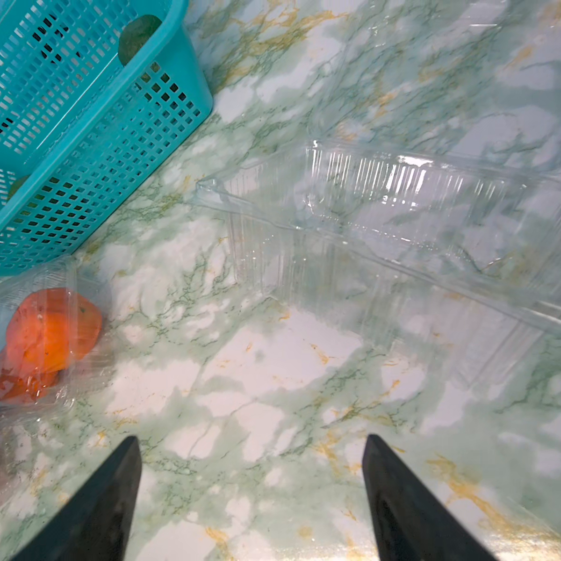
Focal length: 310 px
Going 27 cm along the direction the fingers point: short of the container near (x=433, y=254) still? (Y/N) N.
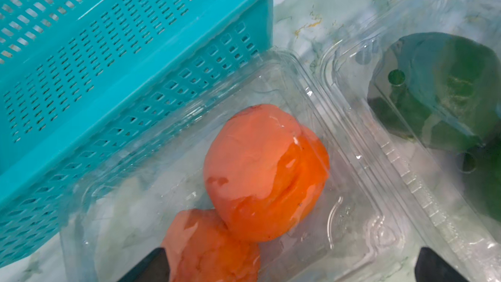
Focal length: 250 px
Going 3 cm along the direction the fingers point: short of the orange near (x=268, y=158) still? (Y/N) Y.
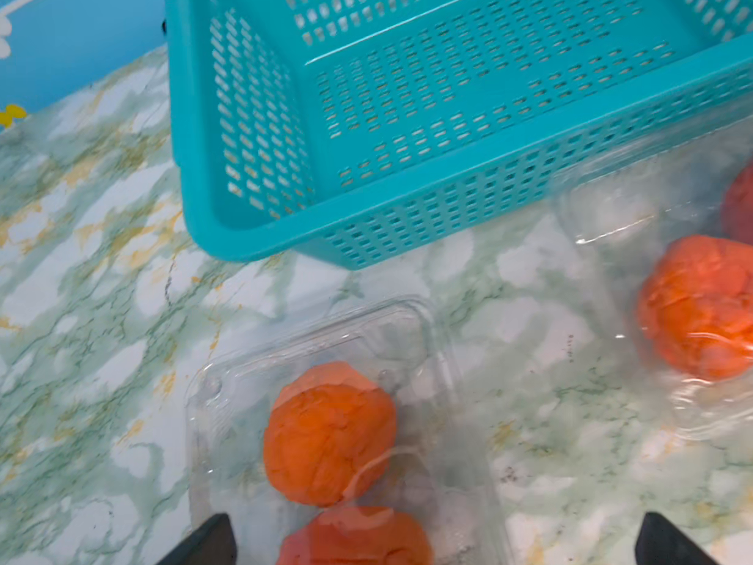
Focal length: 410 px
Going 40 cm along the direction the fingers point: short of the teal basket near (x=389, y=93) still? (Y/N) N.
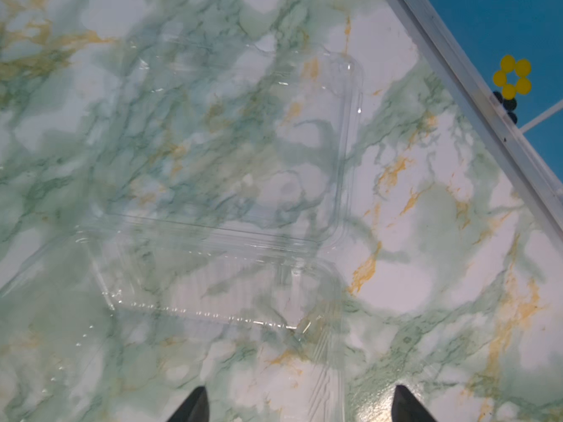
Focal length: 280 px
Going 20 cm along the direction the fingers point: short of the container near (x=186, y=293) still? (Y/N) N.
